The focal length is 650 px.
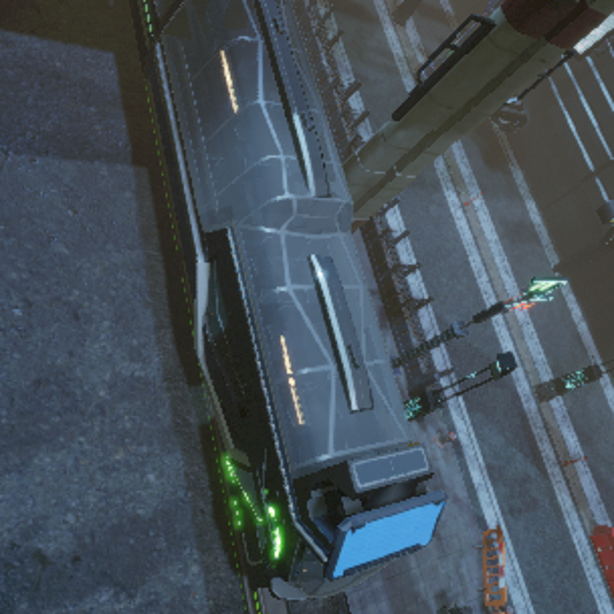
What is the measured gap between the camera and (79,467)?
15.2 meters

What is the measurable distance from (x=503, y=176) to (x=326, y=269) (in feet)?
55.3

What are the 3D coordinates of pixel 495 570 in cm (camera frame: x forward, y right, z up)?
(1868, 544, -743)

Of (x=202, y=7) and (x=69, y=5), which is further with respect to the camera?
(x=69, y=5)

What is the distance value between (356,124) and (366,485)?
48.3 feet

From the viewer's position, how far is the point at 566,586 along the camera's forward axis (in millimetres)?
19838

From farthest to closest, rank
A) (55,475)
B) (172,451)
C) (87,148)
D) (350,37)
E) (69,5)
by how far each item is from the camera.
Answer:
1. (350,37)
2. (69,5)
3. (87,148)
4. (172,451)
5. (55,475)

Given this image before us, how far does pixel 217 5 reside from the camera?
1613 cm

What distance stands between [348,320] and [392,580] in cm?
765

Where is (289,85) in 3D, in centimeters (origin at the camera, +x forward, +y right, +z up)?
(1438, -35, 505)

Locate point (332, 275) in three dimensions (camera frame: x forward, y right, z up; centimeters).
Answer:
(1361, 57, 70)

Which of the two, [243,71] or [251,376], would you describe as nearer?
[251,376]

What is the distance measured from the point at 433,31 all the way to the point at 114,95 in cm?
1674

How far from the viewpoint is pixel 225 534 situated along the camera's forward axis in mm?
16299

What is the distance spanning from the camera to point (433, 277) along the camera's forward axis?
73.3 ft

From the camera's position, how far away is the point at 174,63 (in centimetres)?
1795

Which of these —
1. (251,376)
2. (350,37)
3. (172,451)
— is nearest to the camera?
(251,376)

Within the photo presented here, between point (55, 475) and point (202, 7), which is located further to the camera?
point (202, 7)

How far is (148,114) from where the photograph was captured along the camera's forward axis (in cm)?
2015

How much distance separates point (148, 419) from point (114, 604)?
4032 millimetres

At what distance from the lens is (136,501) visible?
1554 cm

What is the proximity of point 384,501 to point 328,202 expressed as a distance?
911cm

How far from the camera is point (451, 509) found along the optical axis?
18720 millimetres
